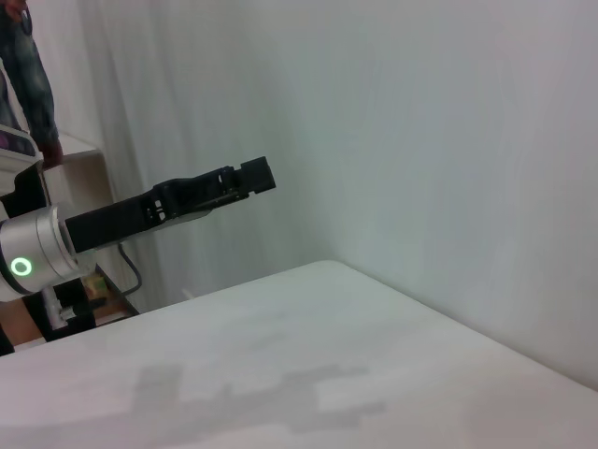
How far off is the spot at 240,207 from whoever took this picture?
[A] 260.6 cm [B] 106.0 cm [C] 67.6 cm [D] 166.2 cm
[B] 106.0 cm
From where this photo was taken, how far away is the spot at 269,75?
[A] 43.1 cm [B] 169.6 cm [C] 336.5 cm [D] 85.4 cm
[D] 85.4 cm
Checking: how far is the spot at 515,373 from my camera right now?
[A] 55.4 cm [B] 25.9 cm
[A] 55.4 cm
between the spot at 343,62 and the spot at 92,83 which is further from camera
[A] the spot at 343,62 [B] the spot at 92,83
[B] the spot at 92,83
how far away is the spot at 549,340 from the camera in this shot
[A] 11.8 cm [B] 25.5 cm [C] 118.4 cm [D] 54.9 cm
[D] 54.9 cm
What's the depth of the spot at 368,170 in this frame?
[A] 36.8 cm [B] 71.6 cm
[B] 71.6 cm
